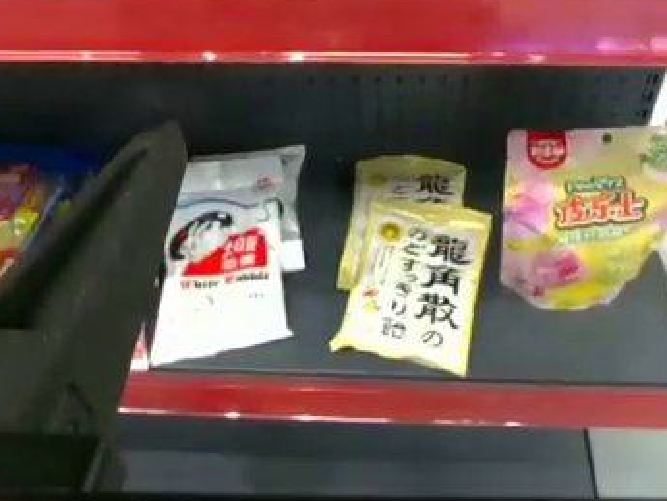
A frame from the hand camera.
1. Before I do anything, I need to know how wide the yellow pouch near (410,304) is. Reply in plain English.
In reality, the yellow pouch near (410,304) is 4.8 inches wide.
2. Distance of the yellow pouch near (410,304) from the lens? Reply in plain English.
The z-distance from the camera to the yellow pouch near (410,304) is 24.9 inches.
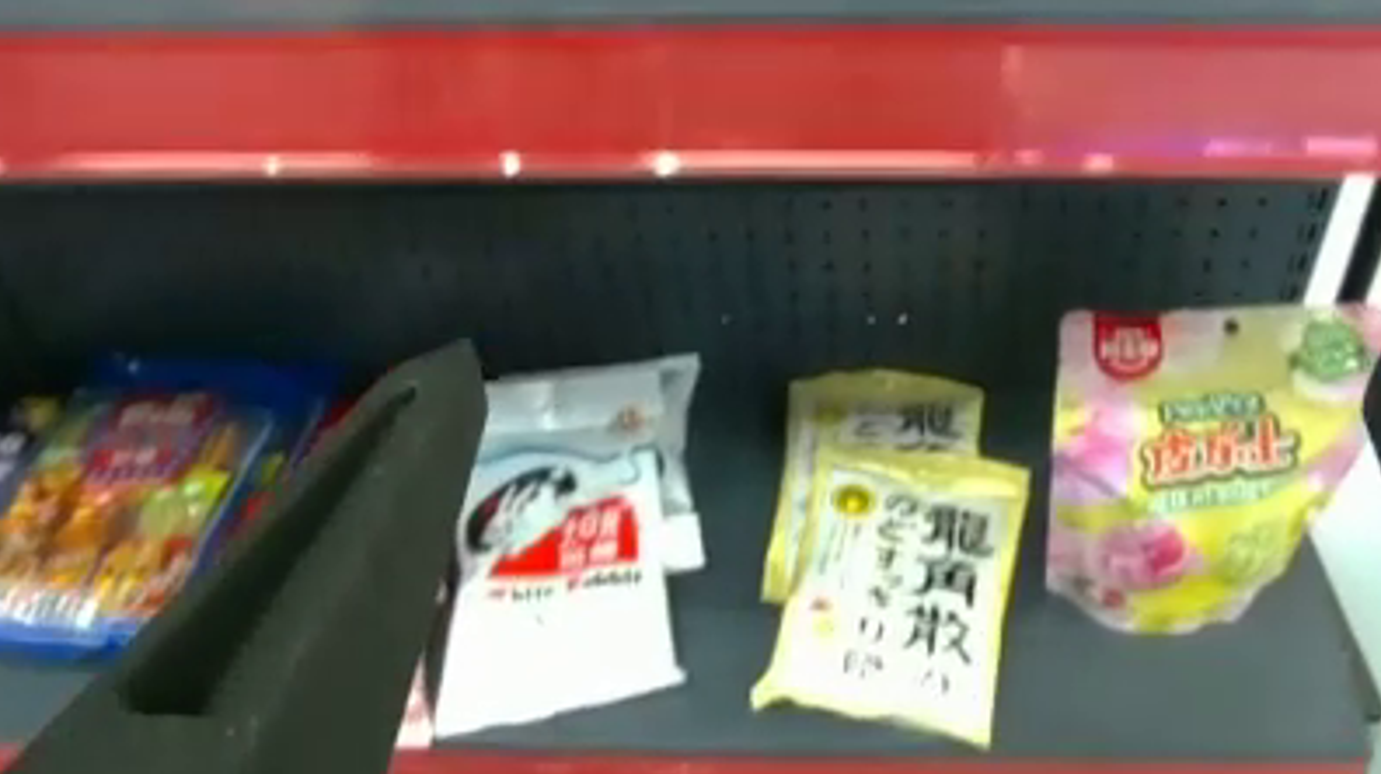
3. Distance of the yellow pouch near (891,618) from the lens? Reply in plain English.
The z-distance from the camera to the yellow pouch near (891,618) is 25.8 inches.
